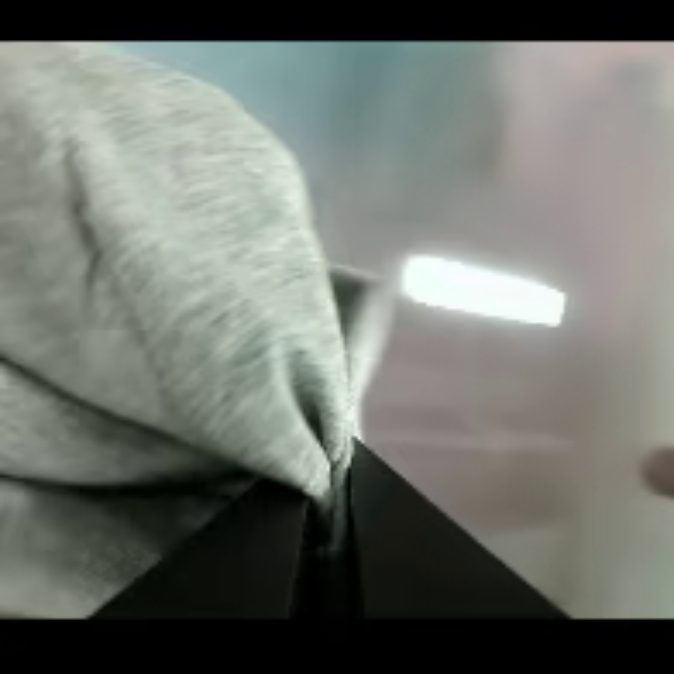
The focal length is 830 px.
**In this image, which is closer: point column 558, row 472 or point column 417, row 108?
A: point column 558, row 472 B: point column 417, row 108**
B: point column 417, row 108

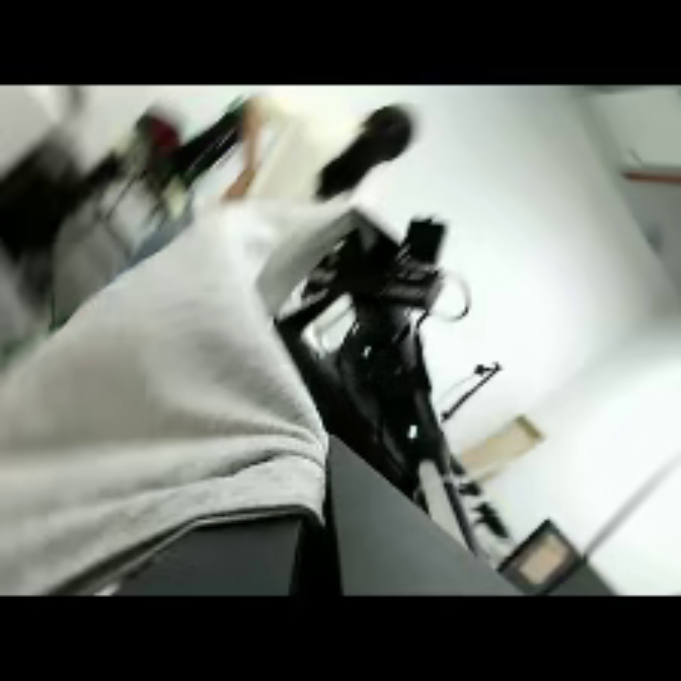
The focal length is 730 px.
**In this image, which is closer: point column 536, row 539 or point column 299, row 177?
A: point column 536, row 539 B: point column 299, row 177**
A: point column 536, row 539

